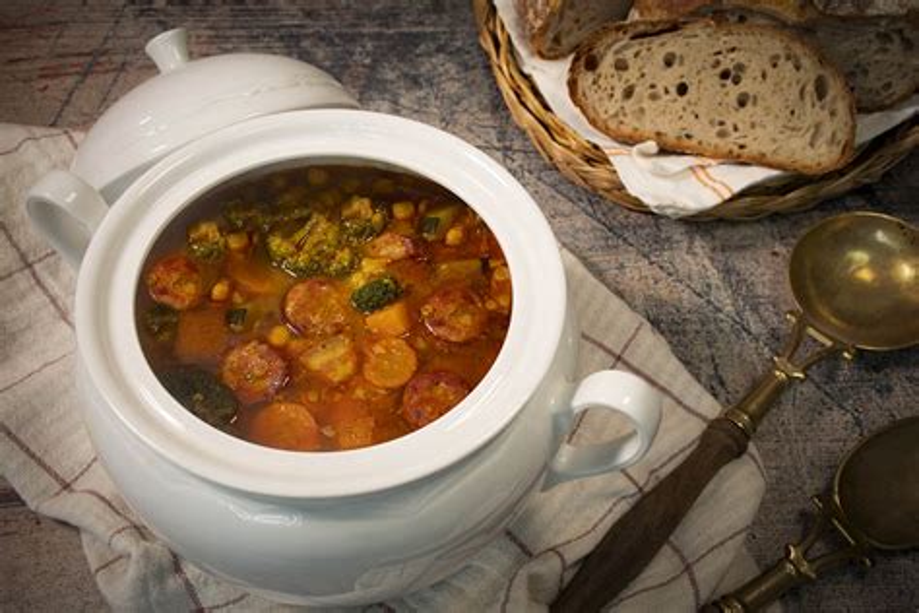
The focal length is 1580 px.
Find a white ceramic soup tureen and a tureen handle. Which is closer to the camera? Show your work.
White ceramic soup tureen: at (318, 493), depth: about 66.6 cm
Tureen handle: at (615, 449), depth: about 74.4 cm
Depths: 66.6 < 74.4
Closer to the camera: white ceramic soup tureen
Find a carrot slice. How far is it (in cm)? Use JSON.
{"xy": [285, 427], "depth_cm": 70.6}
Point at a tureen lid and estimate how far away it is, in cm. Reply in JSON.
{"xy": [194, 107], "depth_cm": 84.0}
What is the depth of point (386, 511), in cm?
68.8
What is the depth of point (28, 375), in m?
0.88
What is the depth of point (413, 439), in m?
0.69
